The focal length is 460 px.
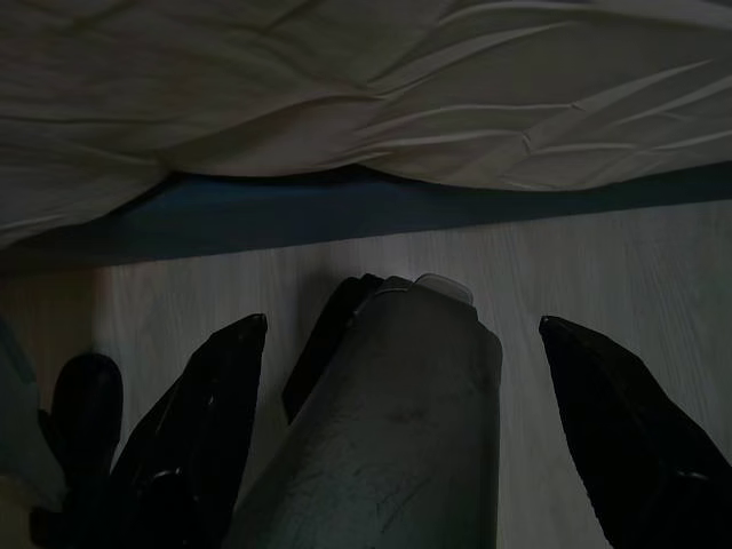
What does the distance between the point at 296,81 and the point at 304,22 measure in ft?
0.11

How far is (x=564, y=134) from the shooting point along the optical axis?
0.25 m

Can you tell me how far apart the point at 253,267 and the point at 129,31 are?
0.39m

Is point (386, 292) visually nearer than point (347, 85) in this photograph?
No

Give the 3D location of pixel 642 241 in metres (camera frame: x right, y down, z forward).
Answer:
(0.346, -0.031, 0.572)

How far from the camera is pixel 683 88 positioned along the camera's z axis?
209 millimetres

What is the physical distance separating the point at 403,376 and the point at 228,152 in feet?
0.53

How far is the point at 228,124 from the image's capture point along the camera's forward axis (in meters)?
0.21

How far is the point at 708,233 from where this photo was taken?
57.6 centimetres

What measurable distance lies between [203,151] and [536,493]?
20.00 inches

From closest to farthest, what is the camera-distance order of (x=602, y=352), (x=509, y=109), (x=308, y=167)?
(x=602, y=352) → (x=509, y=109) → (x=308, y=167)

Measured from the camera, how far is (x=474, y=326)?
0.20 metres

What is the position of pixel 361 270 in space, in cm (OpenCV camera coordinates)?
(-0.4, 0.4, 53.7)

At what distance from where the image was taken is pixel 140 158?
23.9cm

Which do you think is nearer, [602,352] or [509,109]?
[602,352]

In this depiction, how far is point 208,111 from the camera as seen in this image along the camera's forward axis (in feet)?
0.66

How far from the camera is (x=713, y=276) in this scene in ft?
1.86

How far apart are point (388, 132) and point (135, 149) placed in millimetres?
126

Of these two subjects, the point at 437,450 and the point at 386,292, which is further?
the point at 386,292

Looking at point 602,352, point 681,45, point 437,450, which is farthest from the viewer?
point 681,45

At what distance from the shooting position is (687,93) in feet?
0.70

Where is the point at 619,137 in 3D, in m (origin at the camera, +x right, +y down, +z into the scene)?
(0.140, -0.071, 0.251)

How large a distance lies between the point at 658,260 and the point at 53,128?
2.045 feet
